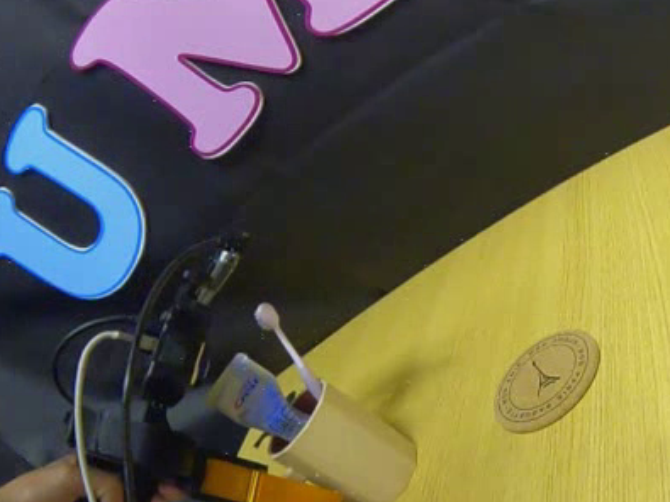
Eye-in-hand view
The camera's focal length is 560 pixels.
The camera depth at the spot at pixel (x=253, y=450) is 80 centimeters.
The spot at pixel (x=194, y=163) and the spot at pixel (x=660, y=61) sit about 54 centimeters from each other.
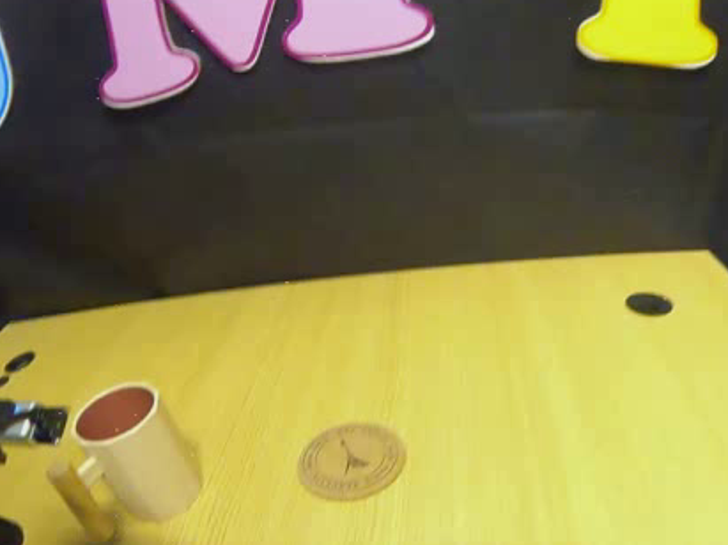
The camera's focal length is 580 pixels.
The camera depth at the spot at pixel (x=599, y=186) is 63 centimeters.
The spot at pixel (x=484, y=289) and the spot at pixel (x=13, y=27) sit about 67 centimeters from each other.
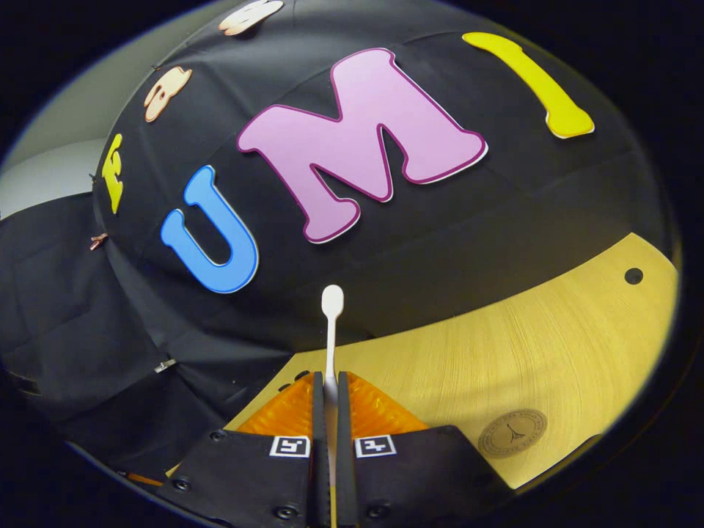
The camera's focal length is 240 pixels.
The camera depth at the spot at pixel (x=404, y=136) is 31 centimeters.
The spot at pixel (x=419, y=388) and the spot at pixel (x=340, y=172) sit about 44 centimeters from each other.
